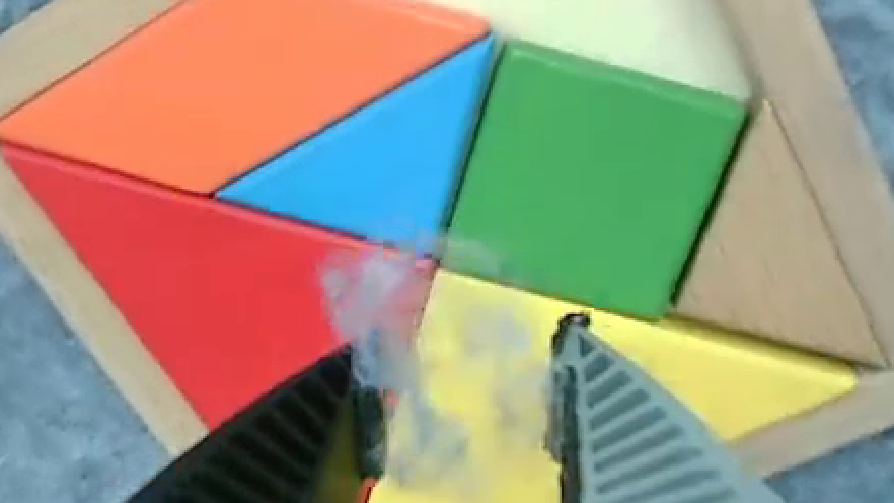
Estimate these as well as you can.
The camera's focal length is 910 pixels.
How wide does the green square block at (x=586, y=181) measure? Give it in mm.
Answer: 35
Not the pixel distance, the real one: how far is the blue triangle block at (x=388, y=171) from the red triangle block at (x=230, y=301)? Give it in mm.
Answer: 33
